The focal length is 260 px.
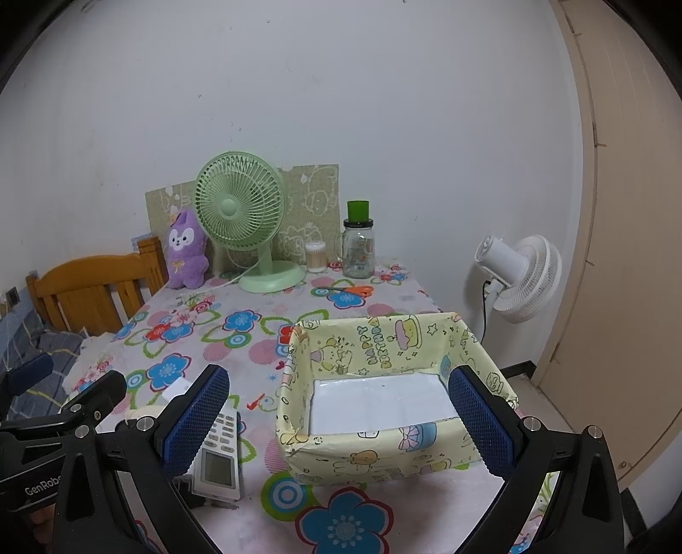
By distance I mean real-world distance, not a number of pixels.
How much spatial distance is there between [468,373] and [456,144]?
0.79 metres

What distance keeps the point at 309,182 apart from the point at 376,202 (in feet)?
0.65

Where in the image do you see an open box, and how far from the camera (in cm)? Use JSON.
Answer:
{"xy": [383, 456], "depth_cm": 15.9}

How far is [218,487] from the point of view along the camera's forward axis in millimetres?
169

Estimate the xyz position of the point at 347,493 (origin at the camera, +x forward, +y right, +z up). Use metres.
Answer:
(0.194, 0.008, -0.190)

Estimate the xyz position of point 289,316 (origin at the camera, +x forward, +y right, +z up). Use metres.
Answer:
(0.496, -0.095, -0.048)

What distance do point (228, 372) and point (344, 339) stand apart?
18.9 centimetres

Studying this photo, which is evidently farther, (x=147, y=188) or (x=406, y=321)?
(x=147, y=188)

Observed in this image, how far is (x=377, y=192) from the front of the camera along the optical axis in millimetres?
698

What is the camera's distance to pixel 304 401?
0.25 meters

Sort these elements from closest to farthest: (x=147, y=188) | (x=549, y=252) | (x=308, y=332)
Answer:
(x=308, y=332), (x=549, y=252), (x=147, y=188)

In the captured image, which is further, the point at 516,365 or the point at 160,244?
the point at 516,365

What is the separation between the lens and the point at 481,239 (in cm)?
78.8

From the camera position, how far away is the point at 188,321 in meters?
0.49

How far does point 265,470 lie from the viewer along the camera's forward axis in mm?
216

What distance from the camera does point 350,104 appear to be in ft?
1.90

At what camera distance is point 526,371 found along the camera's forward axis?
3.801 ft

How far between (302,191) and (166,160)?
43.3cm

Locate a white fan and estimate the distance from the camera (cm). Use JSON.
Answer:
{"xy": [518, 276], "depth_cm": 63.4}

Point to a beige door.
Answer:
[626, 255]
